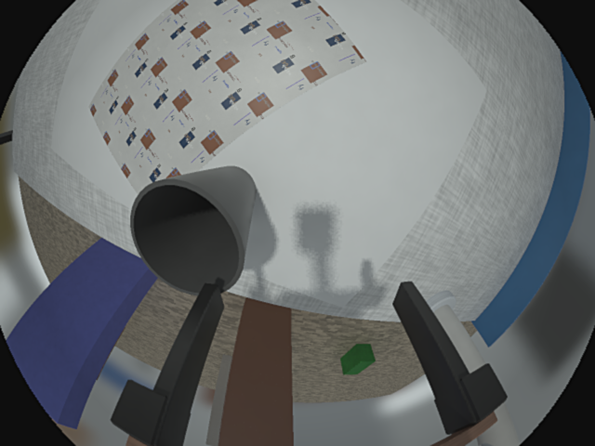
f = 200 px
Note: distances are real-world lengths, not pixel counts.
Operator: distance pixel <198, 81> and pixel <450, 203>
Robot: 0.332 m
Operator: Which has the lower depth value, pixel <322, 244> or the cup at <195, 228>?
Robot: The cup at <195, 228>
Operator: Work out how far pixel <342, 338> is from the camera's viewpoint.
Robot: 1.710 m
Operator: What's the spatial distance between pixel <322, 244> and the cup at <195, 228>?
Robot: 0.137 m
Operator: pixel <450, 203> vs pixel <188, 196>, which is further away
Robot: Pixel <450, 203>
